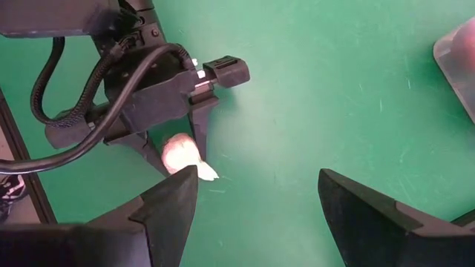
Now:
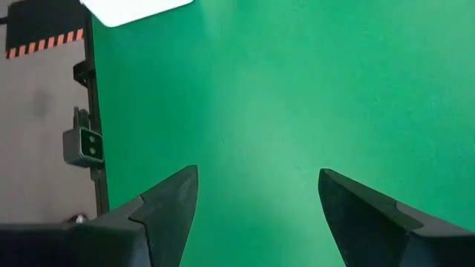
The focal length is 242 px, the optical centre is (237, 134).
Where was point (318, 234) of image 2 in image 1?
[251, 124]
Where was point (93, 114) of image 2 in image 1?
out of view
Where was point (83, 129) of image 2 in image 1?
out of view
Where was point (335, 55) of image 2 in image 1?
out of view
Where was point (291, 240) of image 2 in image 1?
[226, 134]
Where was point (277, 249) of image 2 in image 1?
[214, 144]
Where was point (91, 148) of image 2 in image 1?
out of view
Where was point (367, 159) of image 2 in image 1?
[296, 47]
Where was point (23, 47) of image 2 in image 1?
out of view
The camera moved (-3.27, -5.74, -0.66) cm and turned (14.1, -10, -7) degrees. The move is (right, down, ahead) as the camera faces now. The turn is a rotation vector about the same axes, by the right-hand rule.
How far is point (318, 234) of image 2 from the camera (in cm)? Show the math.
Match in image 1: (251, 124)
Lens distortion: small
With the camera's turn undone = (251, 124) rotated by (-14.1, 10, 7) degrees = (293, 189)
Disparity in y = 189 - 234 = -45 px
Pixels from centre = 189 - 134 = 55 px
Depth = (focal length * move down - pixels from centre * move ahead) / disparity = (242 * (-5.74) - 55 * (-0.66)) / (-45) = (-1389.08 - (-36.3)) / (-45) = -1352.78 / (-45) = 30.1 cm
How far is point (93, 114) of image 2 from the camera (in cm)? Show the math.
Match in image 1: out of view, so can't triangulate
Depth ~ 37.7 cm
